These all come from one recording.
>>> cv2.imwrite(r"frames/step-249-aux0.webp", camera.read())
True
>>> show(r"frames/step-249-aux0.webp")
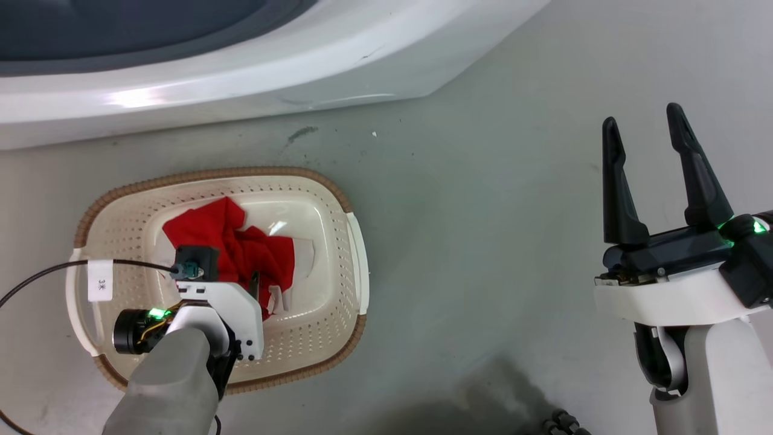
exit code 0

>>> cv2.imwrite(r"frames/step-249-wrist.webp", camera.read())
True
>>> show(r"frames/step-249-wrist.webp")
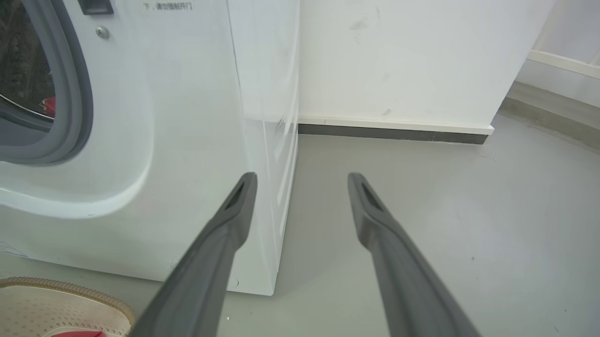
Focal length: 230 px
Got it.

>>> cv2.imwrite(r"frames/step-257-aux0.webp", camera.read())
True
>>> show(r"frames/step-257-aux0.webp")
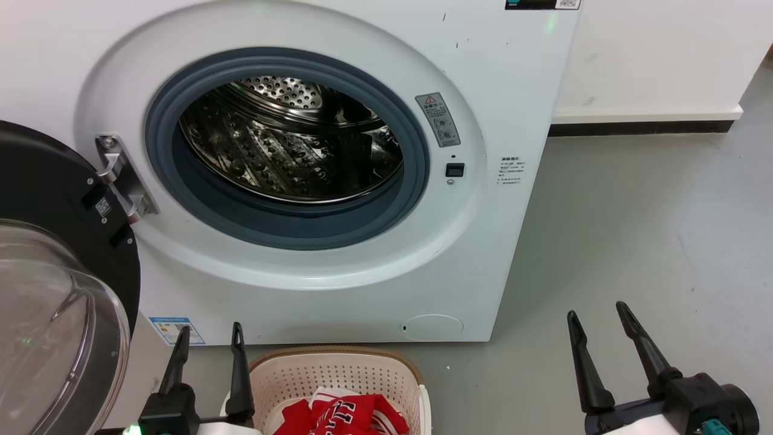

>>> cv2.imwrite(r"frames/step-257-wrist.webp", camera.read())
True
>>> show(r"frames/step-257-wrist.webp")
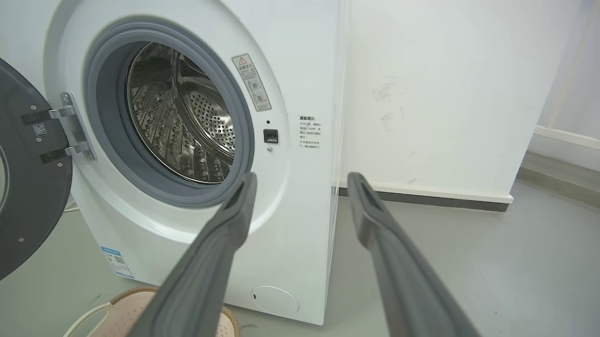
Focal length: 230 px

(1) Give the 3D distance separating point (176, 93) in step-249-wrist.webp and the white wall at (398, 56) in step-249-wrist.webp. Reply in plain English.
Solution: I'd say 68.7cm.
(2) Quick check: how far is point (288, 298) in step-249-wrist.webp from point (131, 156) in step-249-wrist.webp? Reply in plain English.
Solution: Somewhere around 37.2cm.
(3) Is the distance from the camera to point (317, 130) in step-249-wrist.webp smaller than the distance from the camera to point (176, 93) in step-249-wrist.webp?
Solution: no
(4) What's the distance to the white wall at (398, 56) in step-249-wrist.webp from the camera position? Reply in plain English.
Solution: Roughly 67.1cm.
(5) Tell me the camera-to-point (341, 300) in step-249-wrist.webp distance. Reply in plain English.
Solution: The camera is 44.4cm from point (341, 300) in step-249-wrist.webp.
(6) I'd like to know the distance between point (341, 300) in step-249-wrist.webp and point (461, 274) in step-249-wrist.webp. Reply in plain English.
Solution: I'd say 26.7cm.
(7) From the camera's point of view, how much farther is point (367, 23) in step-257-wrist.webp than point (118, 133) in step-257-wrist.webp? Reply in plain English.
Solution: Estimated 26.9cm.
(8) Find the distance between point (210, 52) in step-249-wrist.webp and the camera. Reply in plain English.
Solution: 14.7cm.
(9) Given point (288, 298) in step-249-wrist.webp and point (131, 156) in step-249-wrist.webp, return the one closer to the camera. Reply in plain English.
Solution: point (131, 156) in step-249-wrist.webp
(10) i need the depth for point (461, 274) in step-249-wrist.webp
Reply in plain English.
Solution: It's 48.0cm away.
